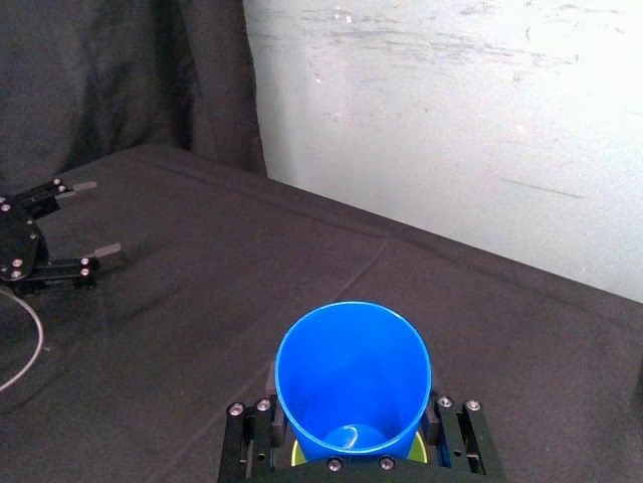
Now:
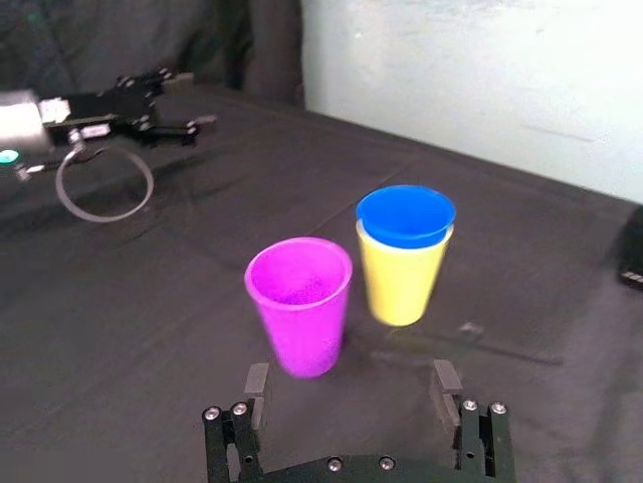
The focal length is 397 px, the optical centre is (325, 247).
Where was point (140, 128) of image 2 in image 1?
[11, 277]
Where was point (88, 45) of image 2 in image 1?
[3, 114]
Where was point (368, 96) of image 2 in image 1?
[334, 143]
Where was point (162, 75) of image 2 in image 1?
[56, 187]
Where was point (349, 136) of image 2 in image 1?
[308, 214]
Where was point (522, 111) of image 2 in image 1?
[503, 164]
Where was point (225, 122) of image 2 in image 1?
[166, 198]
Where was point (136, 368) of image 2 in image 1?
out of view
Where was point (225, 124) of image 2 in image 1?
[166, 201]
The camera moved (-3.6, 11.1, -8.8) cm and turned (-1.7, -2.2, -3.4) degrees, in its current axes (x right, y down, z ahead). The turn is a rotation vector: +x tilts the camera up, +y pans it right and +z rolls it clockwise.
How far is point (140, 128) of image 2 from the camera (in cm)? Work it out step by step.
Match in image 1: (11, 277)
Lens distortion: small
Corrected for the turn = (11, 277) rotated by (1.7, 2.2, 3.4) degrees = (35, 247)
Shift in y = 247 - 128 = 119 px
Pixels from centre = 247 - 247 = 0 px
Depth = (focal length * move down - pixels from centre * move ahead) / shift = (397 * 11.1 - 0 * (-8.8)) / 119 = (4406.7 - 0) / 119 = 4406.7 / 119 = 37.0 cm
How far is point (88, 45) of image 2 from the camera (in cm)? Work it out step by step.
Match in image 1: (3, 114)
Lens distortion: small
Corrected for the turn = (3, 114) rotated by (1.7, 2.2, 3.4) degrees = (33, 87)
Shift in x = 33 - 88 = -55 px
Pixels from centre = 33 - 325 = -292 px
Depth = (focal length * move right - pixels from centre * move ahead) / shift = (397 * (-3.6) - (-292) * (-8.8)) / (-55) = (-1429.2 - 2569.6) / (-55) = -3998.8 / (-55) = 72.7 cm
